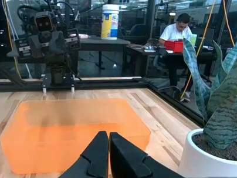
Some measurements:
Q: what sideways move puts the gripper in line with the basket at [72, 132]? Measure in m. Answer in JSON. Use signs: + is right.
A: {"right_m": -0.059}
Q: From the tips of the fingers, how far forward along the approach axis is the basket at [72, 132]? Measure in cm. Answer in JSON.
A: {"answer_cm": 31.0}
